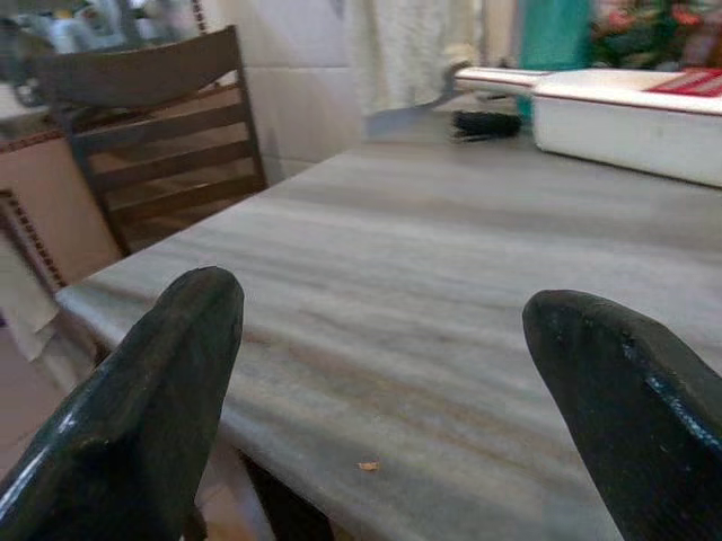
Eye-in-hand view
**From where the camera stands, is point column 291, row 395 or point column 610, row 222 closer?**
point column 291, row 395

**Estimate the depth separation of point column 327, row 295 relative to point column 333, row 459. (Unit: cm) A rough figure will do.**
10 centimetres

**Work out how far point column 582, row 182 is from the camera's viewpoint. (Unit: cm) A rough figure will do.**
38 centimetres

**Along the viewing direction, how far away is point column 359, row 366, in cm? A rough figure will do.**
22 centimetres

